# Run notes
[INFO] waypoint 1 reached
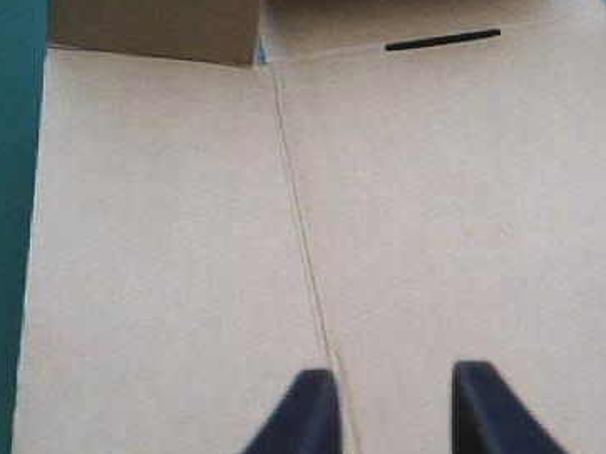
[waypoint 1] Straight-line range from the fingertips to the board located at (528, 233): 0.22m.
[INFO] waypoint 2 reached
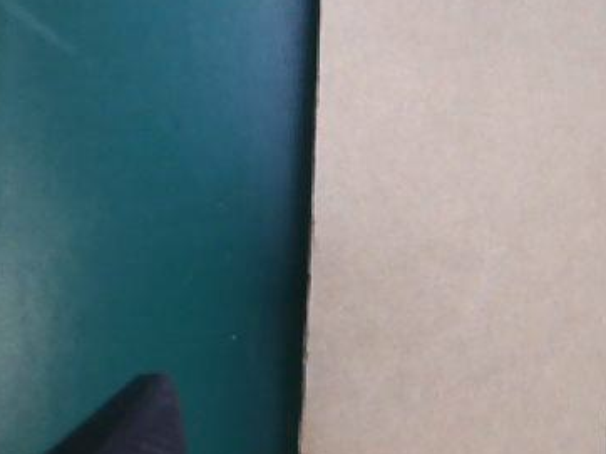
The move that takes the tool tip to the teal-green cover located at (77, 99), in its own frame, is 0.08m to the left, 0.02m up and 0.12m forward.
